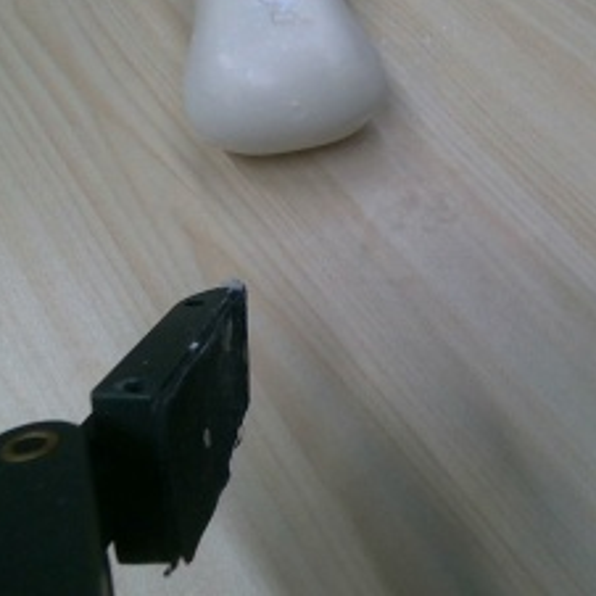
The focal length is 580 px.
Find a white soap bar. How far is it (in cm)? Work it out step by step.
Location: (283, 75)
Endpoints: (188, 59), (378, 59)
Apparent span = 378 - 188 = 190 px
Real span: about 4.7 cm
Distance = focal length * real span / apparent span = 580 * 4.7 / 190 = 14.3 cm
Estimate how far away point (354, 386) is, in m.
0.138
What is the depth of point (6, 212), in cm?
15.4
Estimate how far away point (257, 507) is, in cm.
12.8
